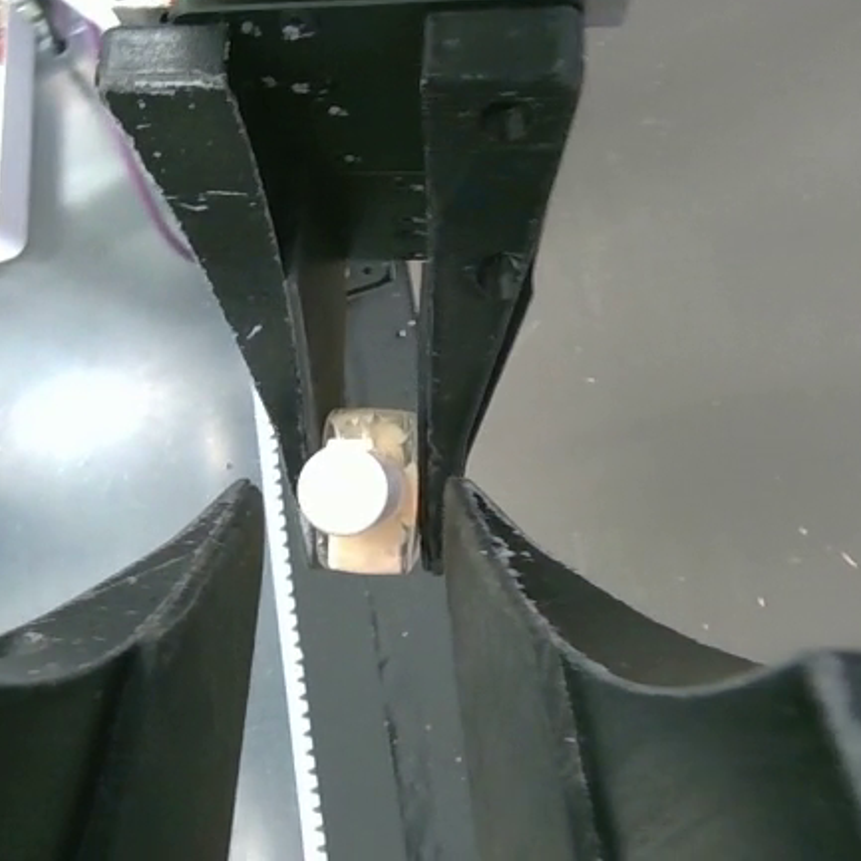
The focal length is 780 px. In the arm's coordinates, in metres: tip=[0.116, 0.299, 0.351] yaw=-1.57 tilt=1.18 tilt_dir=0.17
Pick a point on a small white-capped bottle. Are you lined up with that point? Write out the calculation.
Small white-capped bottle: pixel (358, 488)
Going straight down, the gripper lands at: (364, 499)
Gap right in the image ≈ -0.001 m
Gap up in the image ≈ 0.002 m
Image right, in the arm's axes = (cos(yaw), sin(yaw)) = (cos(-1.57), sin(-1.57)) = (0.001, -1.000)
Image up, in the arm's axes = (-sin(yaw), cos(yaw)) = (1.000, 0.001)
Move = gap right * image right + gap up * image up = -0.001 * (0.001, -1.000) + 0.002 * (1.000, 0.001) = (0.002, 0.001) m
Target = tip + move = (0.116, 0.299) + (0.002, 0.001) = (0.118, 0.300) m
Length of the move = sqrt(0.002^2 + 0.001^2) = 0.002 m
Lined up (within 0.02 m)? 0.002 < 0.02, so yes
